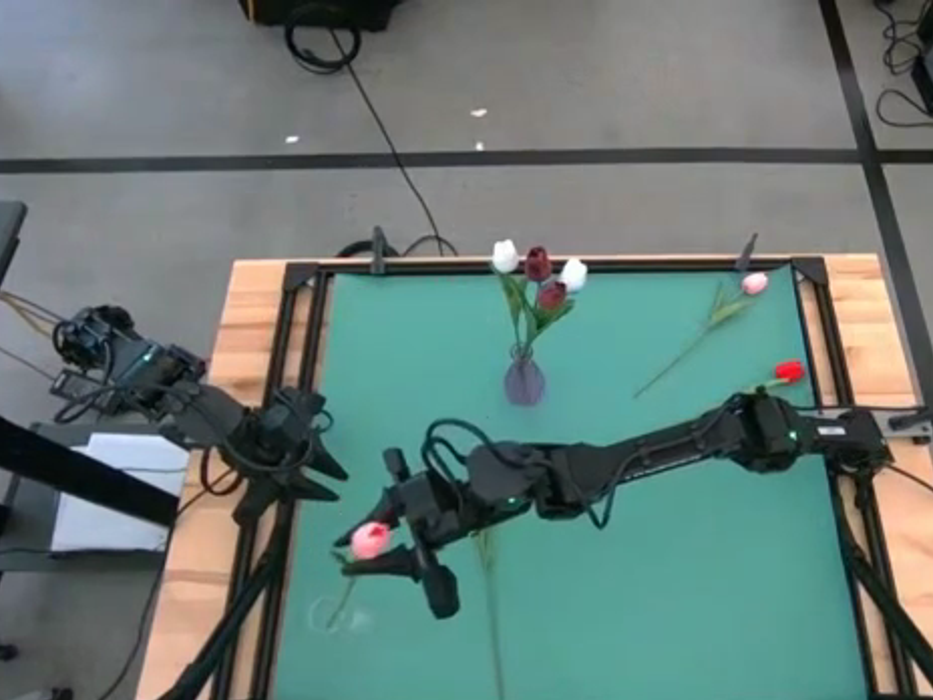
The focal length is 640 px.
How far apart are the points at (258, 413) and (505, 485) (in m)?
0.351
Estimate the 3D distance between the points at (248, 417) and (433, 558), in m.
0.291
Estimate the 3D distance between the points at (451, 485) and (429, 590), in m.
0.108
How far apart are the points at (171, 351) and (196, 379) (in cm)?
5.1
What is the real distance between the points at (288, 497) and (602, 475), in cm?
39.0
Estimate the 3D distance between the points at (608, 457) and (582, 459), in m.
0.029
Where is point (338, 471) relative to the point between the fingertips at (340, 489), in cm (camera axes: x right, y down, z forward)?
-0.4, -2.2, 0.5
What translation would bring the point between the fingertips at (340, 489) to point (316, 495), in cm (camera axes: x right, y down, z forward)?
-2.0, 0.1, -3.0
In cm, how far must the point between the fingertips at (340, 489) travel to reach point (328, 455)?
4.6
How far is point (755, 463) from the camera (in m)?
0.720
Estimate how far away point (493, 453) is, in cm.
61.7
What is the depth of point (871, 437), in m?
0.898
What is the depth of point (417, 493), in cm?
61.5
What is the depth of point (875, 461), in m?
0.904
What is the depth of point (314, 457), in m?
0.818
